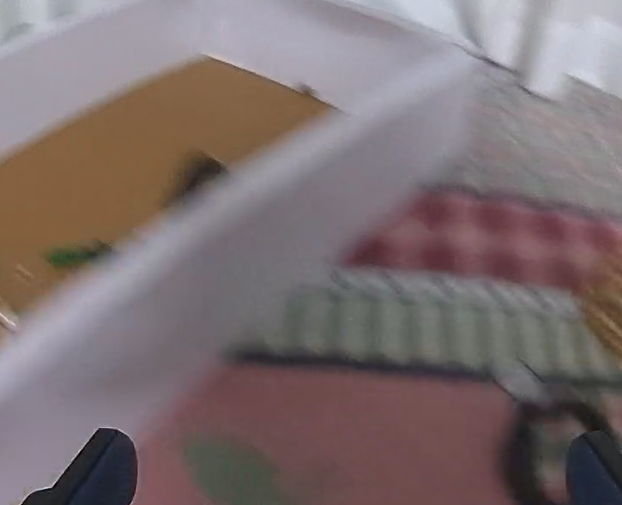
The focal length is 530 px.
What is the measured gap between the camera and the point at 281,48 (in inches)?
18.97

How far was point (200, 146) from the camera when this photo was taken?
16.71 inches

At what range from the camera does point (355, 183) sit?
1.001ft

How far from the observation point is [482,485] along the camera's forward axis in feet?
0.765

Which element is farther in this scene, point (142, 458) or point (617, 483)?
point (142, 458)

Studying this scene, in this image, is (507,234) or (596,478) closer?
(596,478)

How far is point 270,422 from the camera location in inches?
10.12

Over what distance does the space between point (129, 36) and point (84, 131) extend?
10.4cm

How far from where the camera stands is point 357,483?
235mm

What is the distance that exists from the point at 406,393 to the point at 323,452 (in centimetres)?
5.7

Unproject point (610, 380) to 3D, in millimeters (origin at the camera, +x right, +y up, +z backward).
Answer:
(182, -76, -278)

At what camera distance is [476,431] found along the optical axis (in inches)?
10.05

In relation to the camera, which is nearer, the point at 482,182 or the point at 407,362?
the point at 407,362

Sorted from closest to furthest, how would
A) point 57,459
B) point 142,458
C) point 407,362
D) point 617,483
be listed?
point 617,483, point 57,459, point 142,458, point 407,362

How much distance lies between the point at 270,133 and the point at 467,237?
0.188 m

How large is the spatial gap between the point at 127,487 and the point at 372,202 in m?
0.263

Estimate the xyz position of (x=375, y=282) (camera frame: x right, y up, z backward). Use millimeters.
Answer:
(40, -19, -327)

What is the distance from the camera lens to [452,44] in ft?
1.206

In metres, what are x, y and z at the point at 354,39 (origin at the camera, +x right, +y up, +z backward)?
(0.035, 0.182, -0.424)

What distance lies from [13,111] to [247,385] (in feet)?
1.070

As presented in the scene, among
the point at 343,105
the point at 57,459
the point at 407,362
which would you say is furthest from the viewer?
the point at 343,105

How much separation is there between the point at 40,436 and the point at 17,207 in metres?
0.243

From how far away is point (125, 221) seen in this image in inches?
14.04
